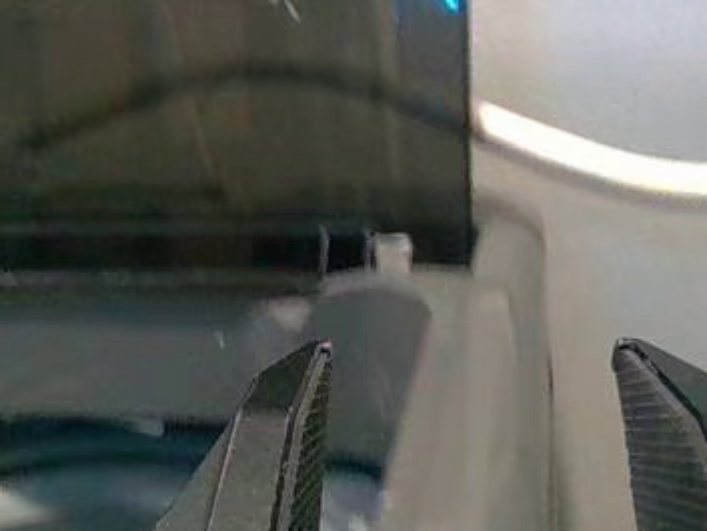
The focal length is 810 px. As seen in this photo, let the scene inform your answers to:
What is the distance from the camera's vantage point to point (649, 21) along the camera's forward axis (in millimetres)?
463

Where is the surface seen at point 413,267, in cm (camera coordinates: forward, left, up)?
(36.0, -2.7, -0.1)

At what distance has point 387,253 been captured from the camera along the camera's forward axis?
35.2cm

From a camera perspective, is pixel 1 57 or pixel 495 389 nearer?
pixel 495 389

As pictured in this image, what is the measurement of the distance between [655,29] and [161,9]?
0.280m

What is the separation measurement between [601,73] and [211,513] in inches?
17.79

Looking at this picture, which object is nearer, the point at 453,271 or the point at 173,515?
the point at 173,515

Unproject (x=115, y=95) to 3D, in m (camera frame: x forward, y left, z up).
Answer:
(0.396, 0.115, 0.083)

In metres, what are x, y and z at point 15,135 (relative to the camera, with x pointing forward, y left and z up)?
(0.418, 0.173, 0.067)

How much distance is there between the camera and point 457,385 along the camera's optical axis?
0.790 feet

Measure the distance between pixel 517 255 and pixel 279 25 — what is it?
14.5cm

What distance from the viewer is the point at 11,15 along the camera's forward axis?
1.289 ft

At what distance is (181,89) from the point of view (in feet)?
1.262

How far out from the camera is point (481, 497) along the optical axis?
0.624ft

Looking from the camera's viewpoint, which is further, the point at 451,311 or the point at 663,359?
the point at 451,311

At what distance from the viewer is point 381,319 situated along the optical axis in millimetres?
328

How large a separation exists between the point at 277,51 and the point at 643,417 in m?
0.294

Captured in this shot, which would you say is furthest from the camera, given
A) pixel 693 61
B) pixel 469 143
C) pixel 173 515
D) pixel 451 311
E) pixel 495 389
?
pixel 693 61

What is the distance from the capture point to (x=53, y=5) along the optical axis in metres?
0.386

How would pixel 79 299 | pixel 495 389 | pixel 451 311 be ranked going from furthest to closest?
pixel 79 299, pixel 451 311, pixel 495 389

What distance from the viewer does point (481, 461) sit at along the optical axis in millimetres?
203

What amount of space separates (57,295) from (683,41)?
0.372m
